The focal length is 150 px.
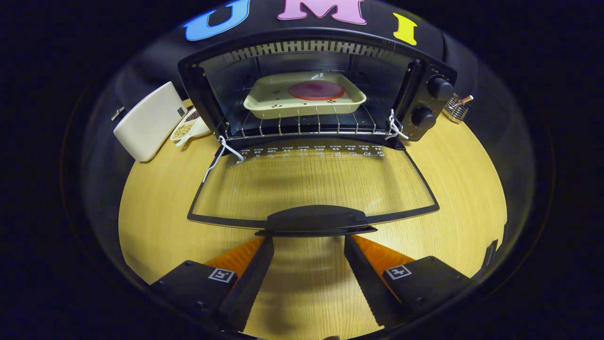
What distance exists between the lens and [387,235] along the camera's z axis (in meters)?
0.158

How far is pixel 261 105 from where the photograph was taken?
169mm

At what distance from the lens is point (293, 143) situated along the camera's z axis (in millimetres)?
240

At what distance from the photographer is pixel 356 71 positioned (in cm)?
27.1

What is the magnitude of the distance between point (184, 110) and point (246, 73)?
0.221 metres

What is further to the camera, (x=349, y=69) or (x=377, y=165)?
(x=349, y=69)

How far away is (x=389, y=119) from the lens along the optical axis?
0.177 meters

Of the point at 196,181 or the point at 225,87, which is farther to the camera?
the point at 196,181

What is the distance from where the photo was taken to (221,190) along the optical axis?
19.9 centimetres

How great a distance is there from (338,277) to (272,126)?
0.230 m

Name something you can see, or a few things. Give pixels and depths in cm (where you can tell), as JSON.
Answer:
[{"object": "round reddish food", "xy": [316, 89], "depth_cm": 18.9}, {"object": "white box", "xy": [148, 120]}, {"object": "glass door", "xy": [311, 182]}, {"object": "small snack dish", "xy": [188, 126], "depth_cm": 24.8}, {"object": "tray", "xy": [264, 101], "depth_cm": 17.5}, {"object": "door handle", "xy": [315, 220]}]

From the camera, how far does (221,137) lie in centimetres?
18.2

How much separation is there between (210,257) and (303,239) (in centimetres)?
13.0

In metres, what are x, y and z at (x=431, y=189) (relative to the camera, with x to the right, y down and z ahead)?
(0.196, 0.024, 0.185)

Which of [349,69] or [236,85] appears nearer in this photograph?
[236,85]

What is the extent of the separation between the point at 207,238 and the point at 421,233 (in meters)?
0.287

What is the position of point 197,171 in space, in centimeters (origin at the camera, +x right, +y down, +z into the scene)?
(-18.5, -0.9, 21.5)

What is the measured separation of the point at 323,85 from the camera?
0.197 m
